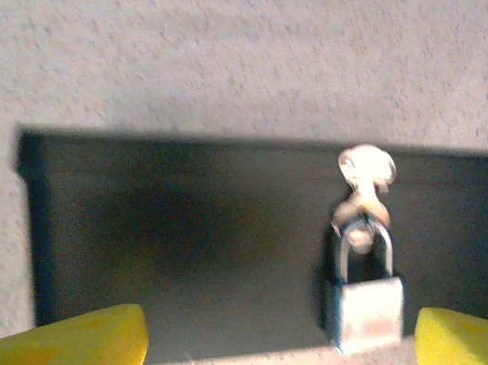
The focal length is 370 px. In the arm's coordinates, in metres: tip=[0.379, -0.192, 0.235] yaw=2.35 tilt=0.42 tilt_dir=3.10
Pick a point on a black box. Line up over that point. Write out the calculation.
Black box: at (182, 240)
Spot straight below the gripper: (237, 253)
Gap right in the picture ≈ -0.021 m
Gap up in the picture ≈ 0.007 m
Picture right, in the arm's axes = (cos(yaw), sin(yaw)) = (cos(2.35), sin(2.35)) = (-0.703, 0.711)
Picture up, in the arm's axes = (-sin(yaw), cos(yaw)) = (-0.711, -0.703)
Move = gap right · picture right + gap up · picture up = -0.021 · (-0.703, 0.711) + 0.007 · (-0.711, -0.703) = (0.010, -0.020) m
Target = tip + move = (0.379, -0.192) + (0.010, -0.020) = (0.389, -0.212) m
Distance to move = √(0.010² + (-0.020)²) = 0.022 m
Lined up before the move (within 0.02 m)? 0.022 ≥ 0.02, so no
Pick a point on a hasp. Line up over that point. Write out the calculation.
Hasp: at (366, 169)
Spot straight below the gripper: (237, 253)
Gap right in the picture ≈ 0.052 m
Gap up in the picture ≈ 0.033 m
Picture right, in the arm's axes = (cos(yaw), sin(yaw)) = (cos(2.35), sin(2.35)) = (-0.703, 0.711)
Picture up, in the arm's axes = (-sin(yaw), cos(yaw)) = (-0.711, -0.703)
Move = gap right · picture right + gap up · picture up = 0.052 · (-0.703, 0.711) + 0.033 · (-0.711, -0.703) = (-0.060, 0.014) m
Target = tip + move = (0.379, -0.192) + (-0.060, 0.014) = (0.319, -0.178) m
Distance to move = √((-0.060)² + 0.014²) = 0.062 m
Lined up before the move (within 0.02 m)? 0.062 ≥ 0.02, so no
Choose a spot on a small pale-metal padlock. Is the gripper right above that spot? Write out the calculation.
Small pale-metal padlock: at (366, 310)
Spot straight below the gripper: (237, 253)
Gap right in the picture ≈ 0.046 m
Gap up in the picture ≈ -0.020 m
Picture right, in the arm's axes = (cos(yaw), sin(yaw)) = (cos(2.35), sin(2.35)) = (-0.703, 0.711)
Picture up, in the arm's axes = (-sin(yaw), cos(yaw)) = (-0.711, -0.703)
Move = gap right · picture right + gap up · picture up = 0.046 · (-0.703, 0.711) + (-0.020) · (-0.711, -0.703) = (-0.018, 0.047) m
Target = tip + move = (0.379, -0.192) + (-0.018, 0.047) = (0.361, -0.145) m
Distance to move = √((-0.018)² + 0.047²) = 0.050 m
Lined up (within 0.02 m)? 0.050 ≥ 0.02, so no
